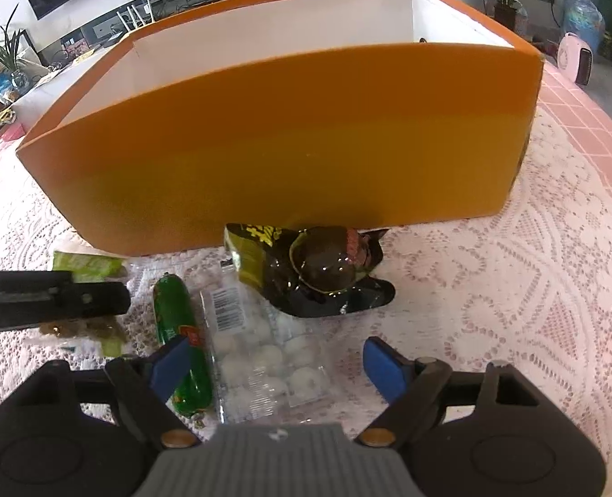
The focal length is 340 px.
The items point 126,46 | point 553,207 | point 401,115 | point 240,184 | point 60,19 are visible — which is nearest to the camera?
point 401,115

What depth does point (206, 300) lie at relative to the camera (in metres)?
0.175

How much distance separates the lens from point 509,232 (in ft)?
0.634

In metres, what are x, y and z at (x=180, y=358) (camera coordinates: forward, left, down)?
(0.108, 0.043, 0.038)

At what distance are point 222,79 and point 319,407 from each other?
6.11 inches

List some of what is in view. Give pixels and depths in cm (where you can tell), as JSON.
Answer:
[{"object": "water jug", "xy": [584, 16]}, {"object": "orange box", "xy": [284, 147], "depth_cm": 15.7}, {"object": "green sausage-shaped pack", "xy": [179, 323], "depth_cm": 16.9}, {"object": "dark glossy pouch", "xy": [310, 273], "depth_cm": 16.4}, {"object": "raisin packet", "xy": [88, 266], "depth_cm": 16.5}]

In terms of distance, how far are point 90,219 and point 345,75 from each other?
0.581ft

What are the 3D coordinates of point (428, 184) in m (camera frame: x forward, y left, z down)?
(0.178, -0.068, -0.036)

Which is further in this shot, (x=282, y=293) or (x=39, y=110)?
(x=39, y=110)

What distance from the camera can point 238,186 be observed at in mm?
177

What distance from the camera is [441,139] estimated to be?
15.4cm

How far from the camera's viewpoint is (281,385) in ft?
0.481

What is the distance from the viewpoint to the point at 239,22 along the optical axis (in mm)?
271

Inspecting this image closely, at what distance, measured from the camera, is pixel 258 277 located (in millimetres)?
140

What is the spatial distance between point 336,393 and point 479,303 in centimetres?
9.2

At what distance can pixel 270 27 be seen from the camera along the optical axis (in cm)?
27.8

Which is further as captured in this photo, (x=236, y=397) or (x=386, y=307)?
(x=386, y=307)

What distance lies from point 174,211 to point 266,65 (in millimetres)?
104
